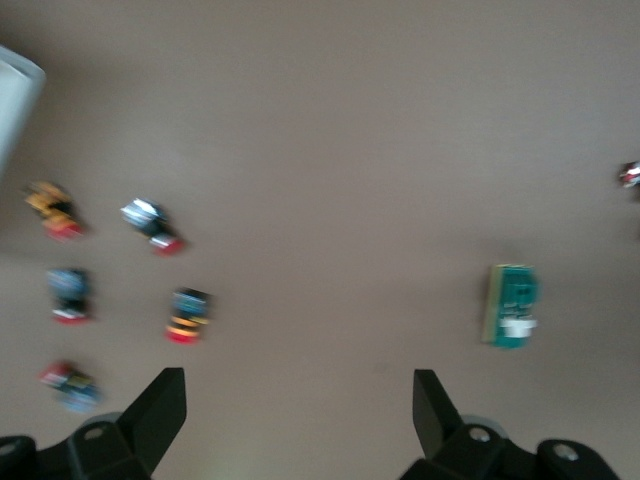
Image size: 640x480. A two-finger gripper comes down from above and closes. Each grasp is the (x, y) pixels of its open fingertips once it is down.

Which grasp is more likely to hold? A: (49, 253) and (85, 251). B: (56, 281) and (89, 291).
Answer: B

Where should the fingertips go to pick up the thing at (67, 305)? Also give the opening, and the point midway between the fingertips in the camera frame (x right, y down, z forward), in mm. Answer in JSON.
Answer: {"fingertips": [[54, 316], [99, 317]], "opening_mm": 67, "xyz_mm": [-369, 110, 576]}

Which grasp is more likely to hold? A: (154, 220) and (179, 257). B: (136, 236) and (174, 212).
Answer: B

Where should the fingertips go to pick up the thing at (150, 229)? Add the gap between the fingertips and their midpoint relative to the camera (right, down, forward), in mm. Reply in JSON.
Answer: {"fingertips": [[144, 238], [172, 217]], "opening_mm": 52, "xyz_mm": [-238, -24, 558]}

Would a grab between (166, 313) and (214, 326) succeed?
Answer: Yes

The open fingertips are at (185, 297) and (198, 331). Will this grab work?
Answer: No

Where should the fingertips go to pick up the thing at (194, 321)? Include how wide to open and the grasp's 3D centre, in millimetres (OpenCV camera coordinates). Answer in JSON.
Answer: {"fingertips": [[173, 310], [210, 319]], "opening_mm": 56, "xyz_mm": [-195, 105, 576]}

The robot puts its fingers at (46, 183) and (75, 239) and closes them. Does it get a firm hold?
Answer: Yes

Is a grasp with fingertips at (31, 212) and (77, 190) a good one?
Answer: Yes

